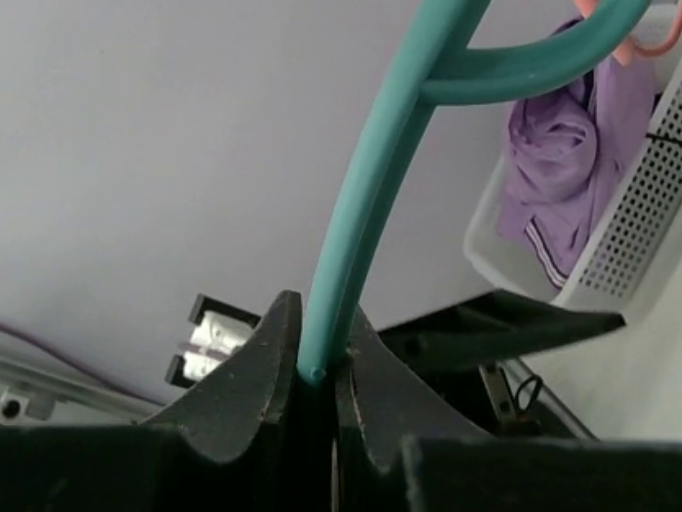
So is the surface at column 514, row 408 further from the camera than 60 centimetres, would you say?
No
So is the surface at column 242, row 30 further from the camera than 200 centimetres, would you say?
No
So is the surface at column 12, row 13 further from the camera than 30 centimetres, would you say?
Yes
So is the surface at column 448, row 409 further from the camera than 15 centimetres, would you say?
No
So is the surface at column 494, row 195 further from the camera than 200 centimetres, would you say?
No
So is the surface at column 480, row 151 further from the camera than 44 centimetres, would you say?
Yes
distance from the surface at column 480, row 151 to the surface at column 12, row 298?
Measured in 3D, the distance from the surface at column 480, row 151 to the surface at column 12, row 298 is 67.1 centimetres.
